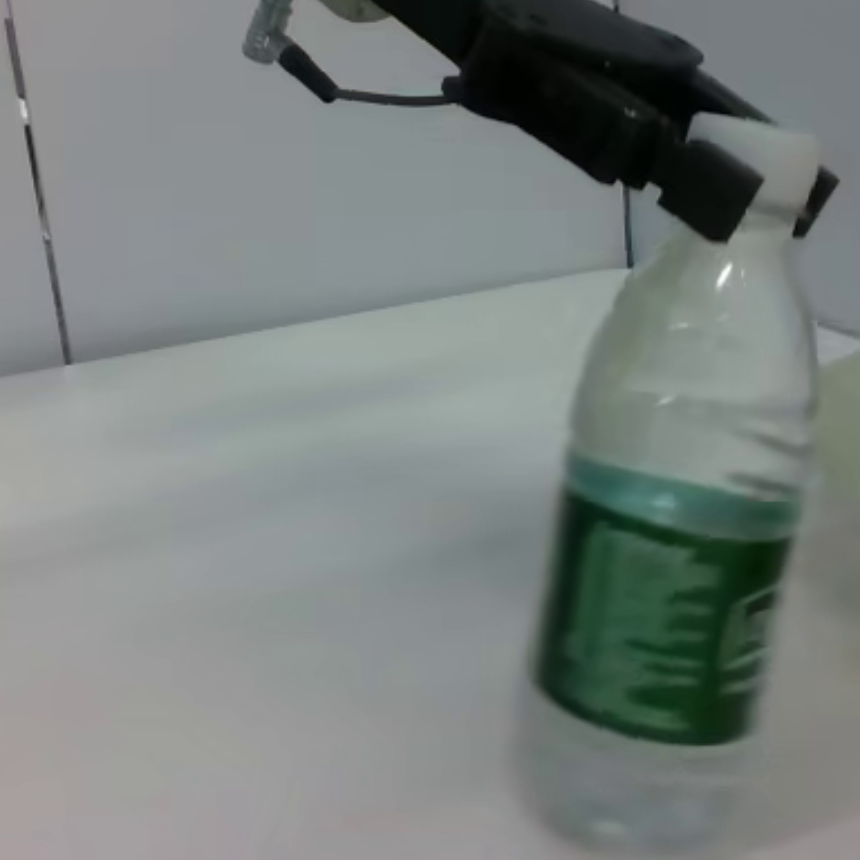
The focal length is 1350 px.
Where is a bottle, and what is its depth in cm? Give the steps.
Position in the image: (690, 446)
Edges: (568, 466), (797, 505)
Apparent size = √((797 - 568)² + (505 - 466)²) = 232 px
True size ≈ 5.7 cm
Distance = focal length × true size / apparent size = 1350 × 5.7 / 232 = 33.2 cm
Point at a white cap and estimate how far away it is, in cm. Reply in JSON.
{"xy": [784, 155], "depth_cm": 33.2}
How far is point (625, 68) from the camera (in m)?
0.35
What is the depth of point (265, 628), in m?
0.48
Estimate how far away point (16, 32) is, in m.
0.81
